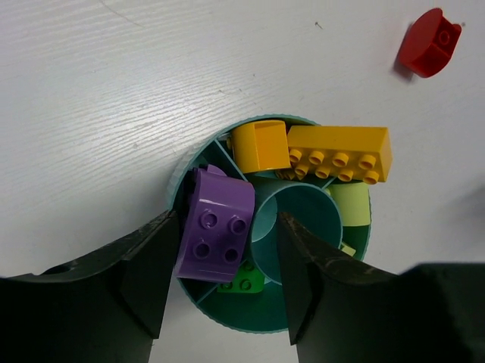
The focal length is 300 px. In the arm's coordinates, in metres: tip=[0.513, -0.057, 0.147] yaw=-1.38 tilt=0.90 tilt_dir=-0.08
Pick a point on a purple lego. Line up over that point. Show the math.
Purple lego: pixel (217, 224)
Going straight down, the gripper lands at: (221, 215)
Error right in the picture: about -0.002 m
Error up in the picture: about -0.005 m
Picture right, in the arm's axes = (cos(yaw), sin(yaw)) = (cos(-1.38), sin(-1.38)) = (0.190, -0.982)
Picture up, in the arm's axes = (-sin(yaw), cos(yaw)) = (0.982, 0.190)
Move = error right * picture right + error up * picture up = -0.002 * (0.190, -0.982) + (-0.005) * (0.982, 0.190) = (-0.005, 0.001) m
Target = tip + move = (0.513, -0.057) + (-0.005, 0.001) = (0.508, -0.056) m
Length of the move = sqrt((-0.005)^2 + 0.001^2) = 0.005 m
Lined up before moving (within 0.02 m)? 0.005 < 0.02, so yes
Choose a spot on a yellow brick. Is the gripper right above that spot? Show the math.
Yellow brick: pixel (349, 153)
Going straight down, the gripper lands at: (221, 215)
Error right in the picture: about 0.080 m
Error up in the picture: about 0.034 m
Picture right, in the arm's axes = (cos(yaw), sin(yaw)) = (cos(-1.38), sin(-1.38)) = (0.190, -0.982)
Picture up, in the arm's axes = (-sin(yaw), cos(yaw)) = (0.982, 0.190)
Move = error right * picture right + error up * picture up = 0.080 * (0.190, -0.982) + 0.034 * (0.982, 0.190) = (0.049, -0.072) m
Target = tip + move = (0.513, -0.057) + (0.049, -0.072) = (0.562, -0.129) m
Length of the move = sqrt(0.049^2 + (-0.072)^2) = 0.087 m
Lined up (within 0.02 m)? 0.087 >= 0.02, so no
